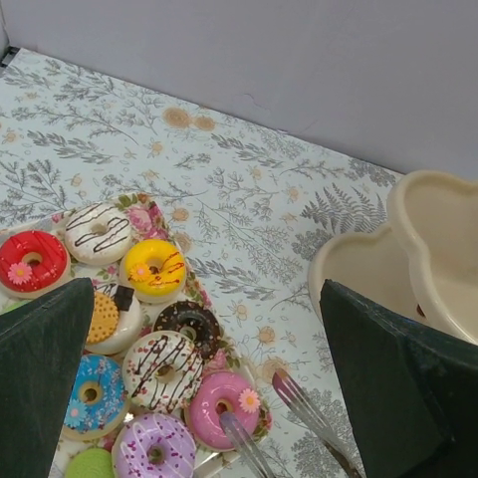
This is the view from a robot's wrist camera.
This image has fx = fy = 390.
Is it accurate to tell a viewer of this photo that the red donut at (30, 261) sits on the right side of the yellow donut at (153, 268)?
No

If a robot that mixes up left and right were told to grab the one on the left in this view, which of the yellow donut at (153, 268) or the red donut at (30, 261) would it grab?
The yellow donut

In top-left-origin pixel coordinates, would checking whether the y of the chocolate donut at (186, 324) is below the y of the pink donut at (222, 403) numerically return true?
Yes

